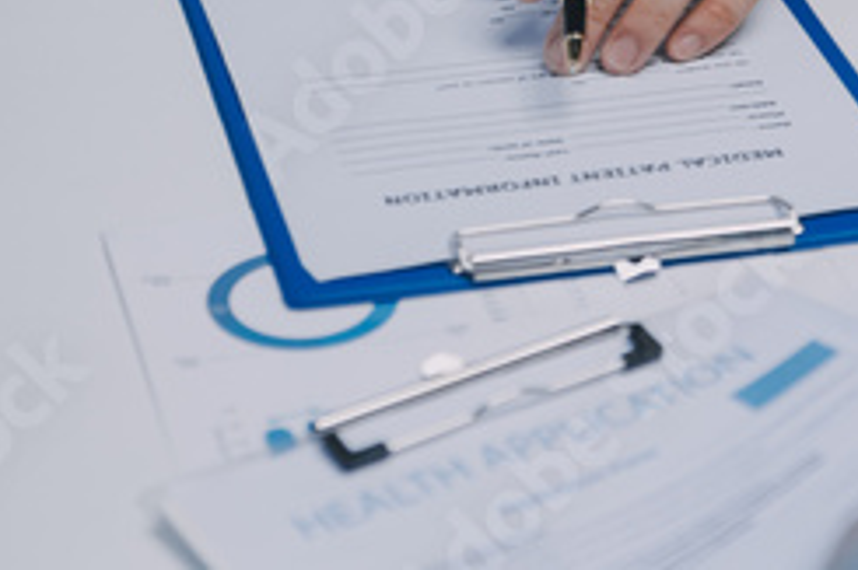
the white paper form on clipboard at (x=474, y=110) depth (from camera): 40.2 in
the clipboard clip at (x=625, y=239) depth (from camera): 37.6 in
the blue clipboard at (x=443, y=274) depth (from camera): 37.3 in
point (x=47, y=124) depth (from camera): 40.1 in
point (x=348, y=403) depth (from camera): 35.2 in
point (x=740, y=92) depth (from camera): 40.8 in
